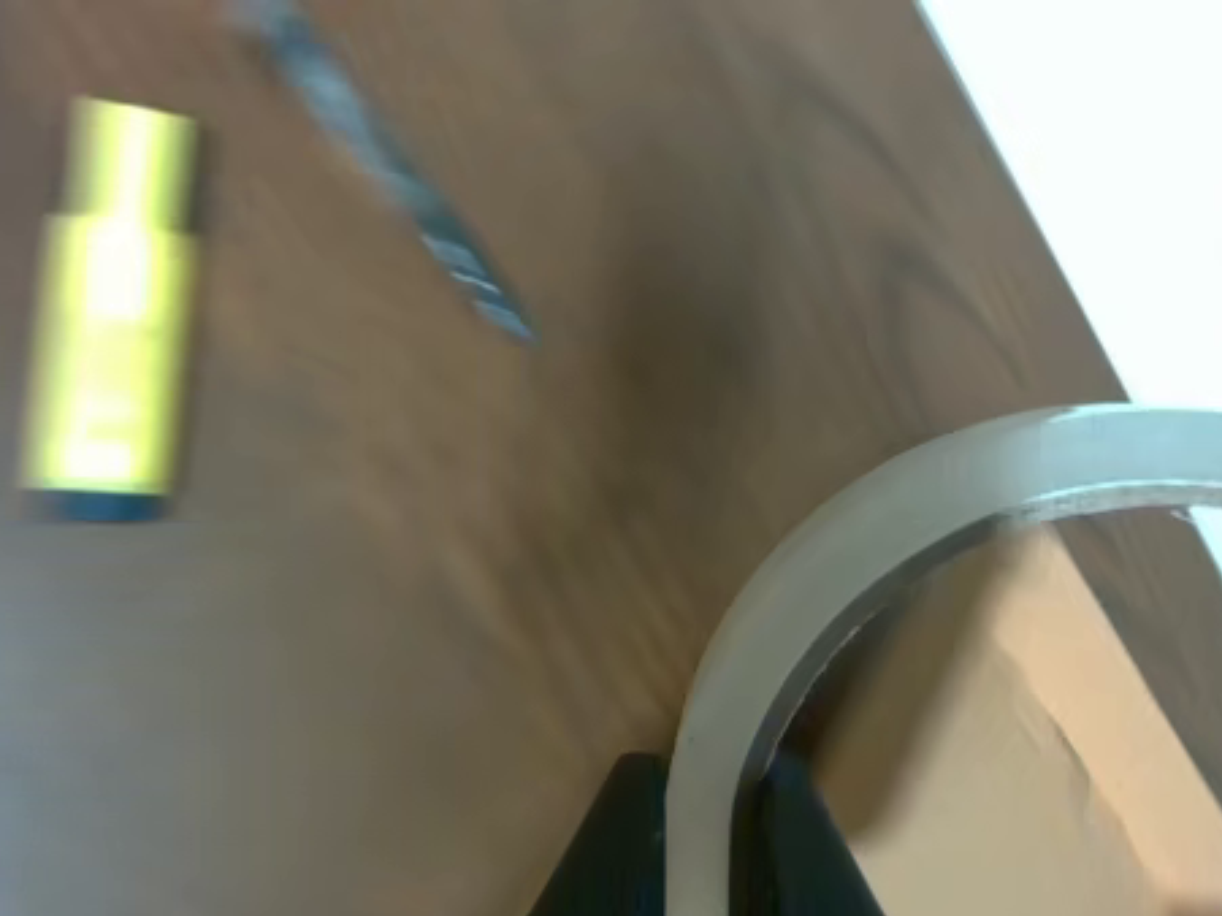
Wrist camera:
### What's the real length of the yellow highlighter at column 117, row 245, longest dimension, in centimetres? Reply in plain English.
The estimated length of the yellow highlighter at column 117, row 245 is 11 centimetres.

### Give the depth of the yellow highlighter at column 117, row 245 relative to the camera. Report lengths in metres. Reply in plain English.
The camera is separated from the yellow highlighter at column 117, row 245 by 0.24 metres.

